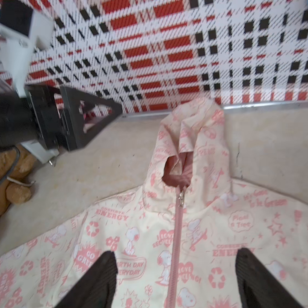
1. Is the zipper at x=178, y=240 left or right of the gripper, and by how much (centimeters)? Number only. Positive means left.
-0.7
2. how far ahead of the gripper tips is the zipper at x=178, y=240 along its axis
Measure in centimeters. Number only.
18.8
